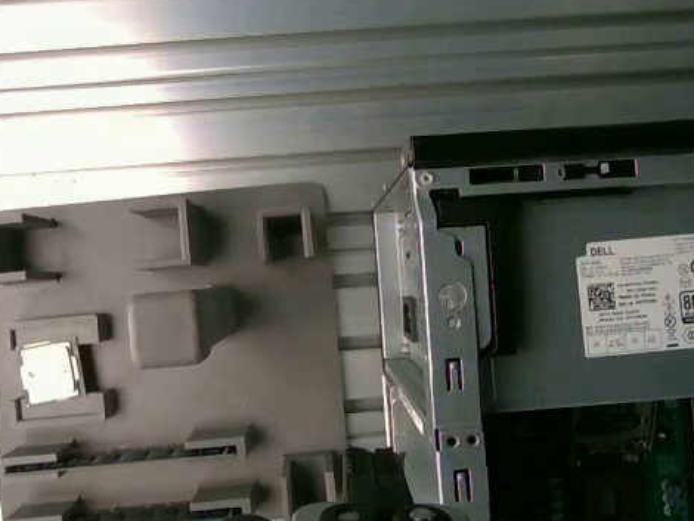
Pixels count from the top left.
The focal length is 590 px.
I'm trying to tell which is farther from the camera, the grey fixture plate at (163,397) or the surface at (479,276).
the grey fixture plate at (163,397)
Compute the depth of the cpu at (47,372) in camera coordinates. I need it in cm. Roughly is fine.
35cm
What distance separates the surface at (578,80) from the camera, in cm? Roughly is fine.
38cm
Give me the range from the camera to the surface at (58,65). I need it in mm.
369mm
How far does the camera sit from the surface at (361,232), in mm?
373mm
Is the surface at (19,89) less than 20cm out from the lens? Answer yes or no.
no
